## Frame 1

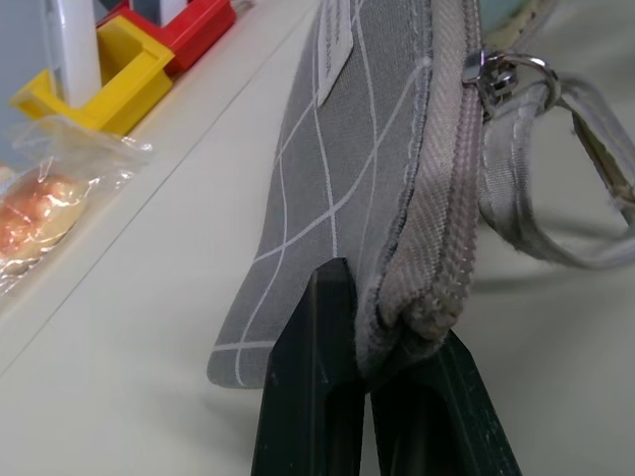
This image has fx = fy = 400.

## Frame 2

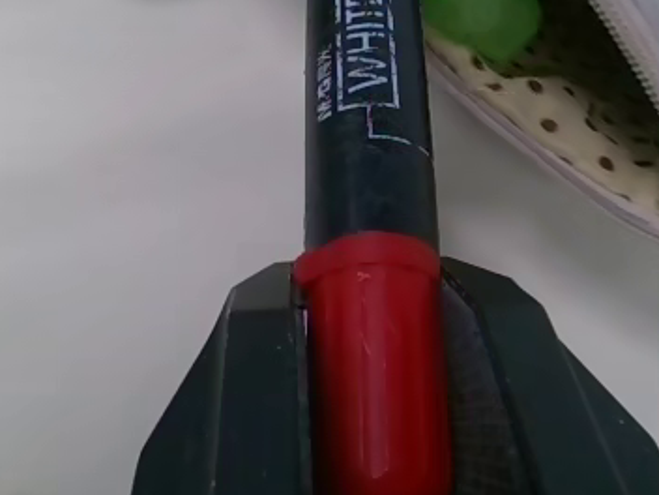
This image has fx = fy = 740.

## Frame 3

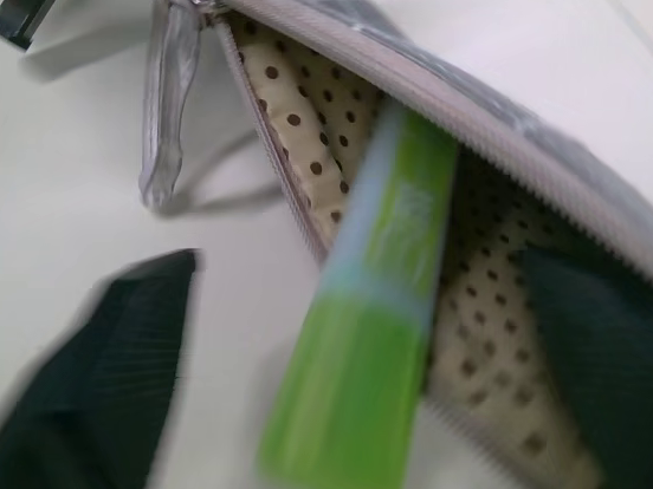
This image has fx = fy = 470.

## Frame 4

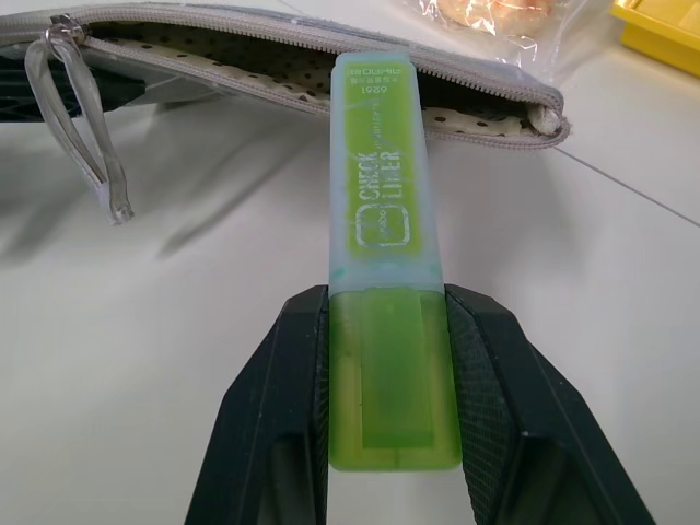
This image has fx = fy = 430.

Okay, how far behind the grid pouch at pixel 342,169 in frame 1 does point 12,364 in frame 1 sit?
11.8 centimetres.

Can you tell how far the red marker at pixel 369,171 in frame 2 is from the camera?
9.4 centimetres.

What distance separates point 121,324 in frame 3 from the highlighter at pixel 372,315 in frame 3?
4.5 centimetres.

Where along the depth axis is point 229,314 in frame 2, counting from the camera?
7.8 centimetres.

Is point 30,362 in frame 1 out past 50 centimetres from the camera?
No.

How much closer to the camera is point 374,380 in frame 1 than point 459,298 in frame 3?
4.3 centimetres.

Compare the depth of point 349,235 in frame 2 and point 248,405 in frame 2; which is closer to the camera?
Point 248,405 in frame 2.

